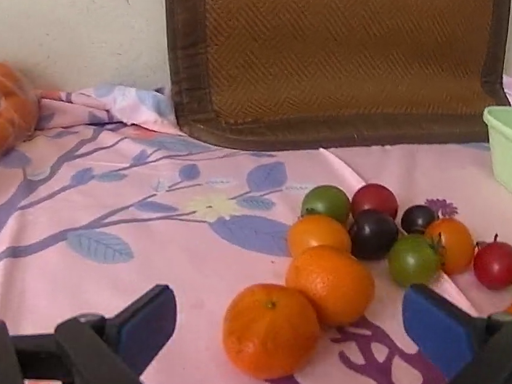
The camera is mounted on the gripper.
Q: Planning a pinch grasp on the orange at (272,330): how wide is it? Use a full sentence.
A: In reality, the orange at (272,330) is 39 millimetres wide.
